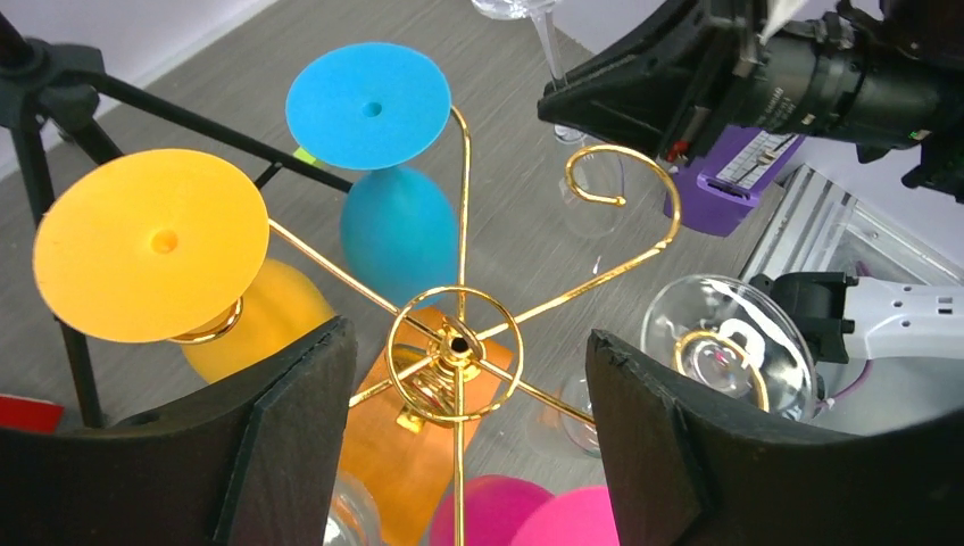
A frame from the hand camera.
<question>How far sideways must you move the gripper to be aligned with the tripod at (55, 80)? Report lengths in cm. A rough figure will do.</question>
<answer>left by 23 cm</answer>
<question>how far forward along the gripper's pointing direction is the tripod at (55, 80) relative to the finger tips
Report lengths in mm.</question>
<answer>~175 mm</answer>
